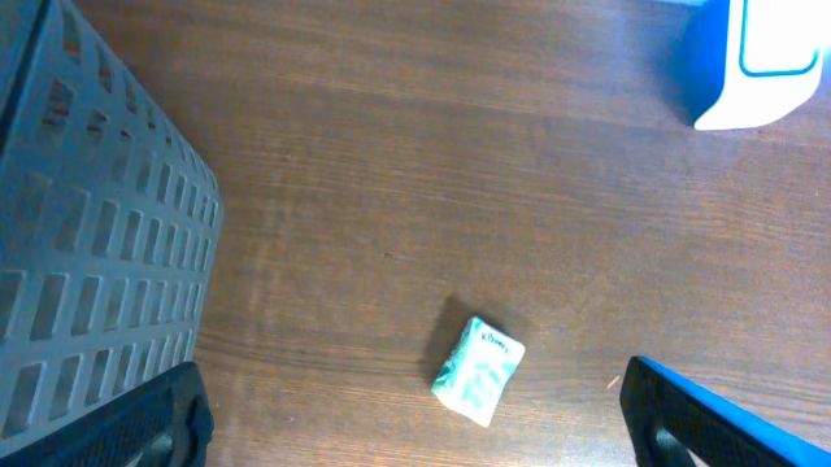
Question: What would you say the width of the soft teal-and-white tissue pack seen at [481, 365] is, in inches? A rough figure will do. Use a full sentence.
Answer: Side to side, the width of the soft teal-and-white tissue pack seen at [481, 365] is about 2 in.

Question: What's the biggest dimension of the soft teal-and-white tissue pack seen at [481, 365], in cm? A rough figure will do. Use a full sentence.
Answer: The longest visible dimension of the soft teal-and-white tissue pack seen at [481, 365] is 8 cm.

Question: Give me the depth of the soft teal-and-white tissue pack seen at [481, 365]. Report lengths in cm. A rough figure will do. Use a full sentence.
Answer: The camera sees the soft teal-and-white tissue pack seen at [481, 365] at a depth of 36 cm.

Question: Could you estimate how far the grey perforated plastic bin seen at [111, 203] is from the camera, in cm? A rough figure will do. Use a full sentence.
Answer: Looking through the camera, the grey perforated plastic bin seen at [111, 203] is about 21 cm away.

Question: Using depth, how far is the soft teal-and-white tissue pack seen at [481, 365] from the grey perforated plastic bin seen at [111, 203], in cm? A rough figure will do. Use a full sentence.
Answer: A straight line from the soft teal-and-white tissue pack seen at [481, 365] to the grey perforated plastic bin seen at [111, 203] would be 28 cm long.

